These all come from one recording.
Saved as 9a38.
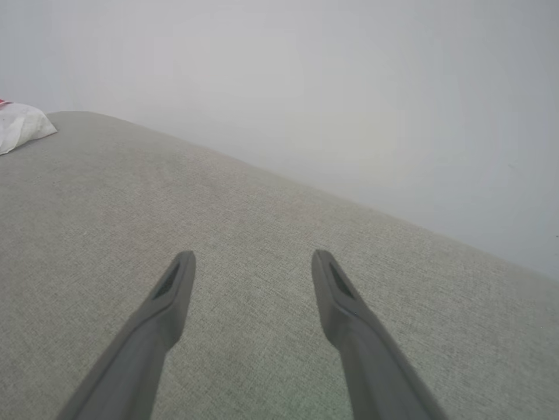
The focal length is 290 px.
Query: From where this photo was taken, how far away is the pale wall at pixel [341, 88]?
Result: Looks like 15.3 inches.
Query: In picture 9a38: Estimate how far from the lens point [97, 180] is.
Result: It's about 11.6 inches away.
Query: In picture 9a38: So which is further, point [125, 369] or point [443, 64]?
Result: Point [443, 64] is the more distant one.
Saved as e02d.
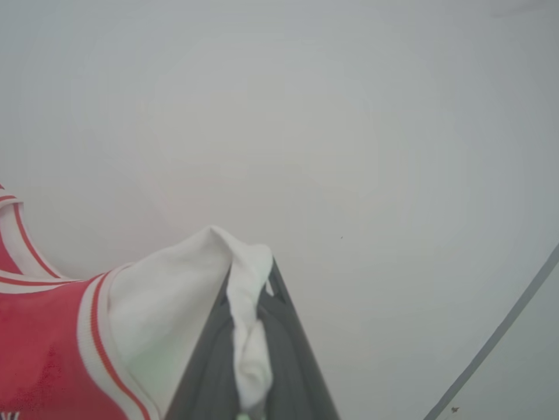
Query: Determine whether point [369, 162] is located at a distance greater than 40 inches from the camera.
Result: No.
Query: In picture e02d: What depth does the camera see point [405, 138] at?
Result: Point [405, 138] sits about 15.3 inches away.
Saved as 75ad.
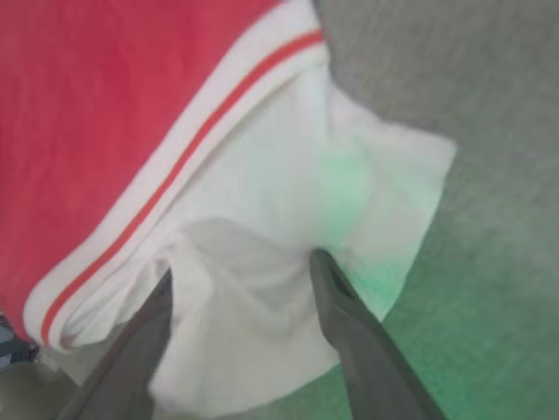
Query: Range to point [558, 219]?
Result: About 3.0 inches from the camera.
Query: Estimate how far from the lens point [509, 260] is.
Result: About 3.2 inches.
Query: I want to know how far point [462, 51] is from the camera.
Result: Maybe 3.1 inches.
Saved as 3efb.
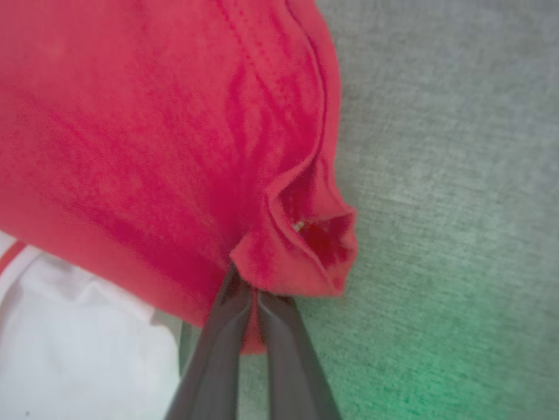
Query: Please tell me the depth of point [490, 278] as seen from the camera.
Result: 3.5 inches, roughly.
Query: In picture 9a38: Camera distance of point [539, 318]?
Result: It's roughly 8.6 inches from the lens.
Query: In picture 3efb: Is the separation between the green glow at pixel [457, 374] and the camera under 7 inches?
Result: Yes.
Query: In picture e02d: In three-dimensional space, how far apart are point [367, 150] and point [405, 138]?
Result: That's roughly 2.0 inches.
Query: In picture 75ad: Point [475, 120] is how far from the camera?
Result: Somewhere near 3.1 inches.
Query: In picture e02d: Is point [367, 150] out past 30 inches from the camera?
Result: No.
